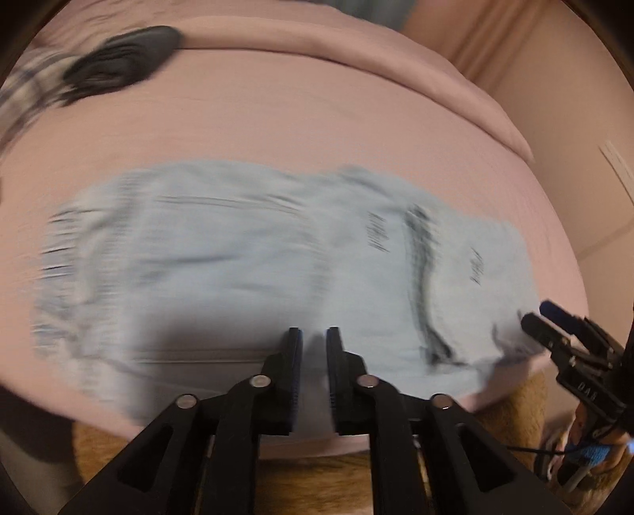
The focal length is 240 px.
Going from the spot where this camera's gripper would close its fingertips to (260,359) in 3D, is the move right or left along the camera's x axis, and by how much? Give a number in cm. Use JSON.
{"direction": "left", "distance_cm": 3.3}

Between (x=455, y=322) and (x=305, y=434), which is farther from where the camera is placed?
(x=455, y=322)

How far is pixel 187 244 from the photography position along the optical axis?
13.7 centimetres

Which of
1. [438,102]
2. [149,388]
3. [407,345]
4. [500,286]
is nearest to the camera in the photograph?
[149,388]

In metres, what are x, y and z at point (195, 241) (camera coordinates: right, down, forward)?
(-0.076, -0.020, 0.140)

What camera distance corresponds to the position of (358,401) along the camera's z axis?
7.2cm

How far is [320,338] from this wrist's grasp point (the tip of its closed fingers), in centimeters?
1.5

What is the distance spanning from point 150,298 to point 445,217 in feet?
0.871

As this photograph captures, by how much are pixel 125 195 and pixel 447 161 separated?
0.409 meters

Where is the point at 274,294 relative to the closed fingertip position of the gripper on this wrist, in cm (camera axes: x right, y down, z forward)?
(-2.6, -2.2, 1.7)

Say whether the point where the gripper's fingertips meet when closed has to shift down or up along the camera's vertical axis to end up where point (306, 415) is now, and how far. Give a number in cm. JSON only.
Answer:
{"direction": "down", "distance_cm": 4.6}

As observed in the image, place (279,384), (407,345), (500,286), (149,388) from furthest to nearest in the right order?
1. (500,286)
2. (407,345)
3. (149,388)
4. (279,384)

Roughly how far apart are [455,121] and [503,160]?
17.6 cm

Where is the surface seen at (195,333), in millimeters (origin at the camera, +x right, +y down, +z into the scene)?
(-69, 35, 125)

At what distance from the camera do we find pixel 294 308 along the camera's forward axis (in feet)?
0.484

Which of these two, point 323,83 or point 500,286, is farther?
point 323,83

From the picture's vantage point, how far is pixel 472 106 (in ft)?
1.669

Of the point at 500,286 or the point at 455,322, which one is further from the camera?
the point at 500,286

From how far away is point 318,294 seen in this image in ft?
0.501

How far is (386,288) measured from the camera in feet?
0.571

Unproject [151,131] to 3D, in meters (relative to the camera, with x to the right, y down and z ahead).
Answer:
(-0.176, -0.150, 0.184)

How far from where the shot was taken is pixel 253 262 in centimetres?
15.0

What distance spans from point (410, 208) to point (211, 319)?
194 mm

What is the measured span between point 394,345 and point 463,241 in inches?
5.74

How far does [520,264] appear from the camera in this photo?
25.4 cm

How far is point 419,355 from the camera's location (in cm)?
16.1

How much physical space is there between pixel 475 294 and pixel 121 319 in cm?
28.2
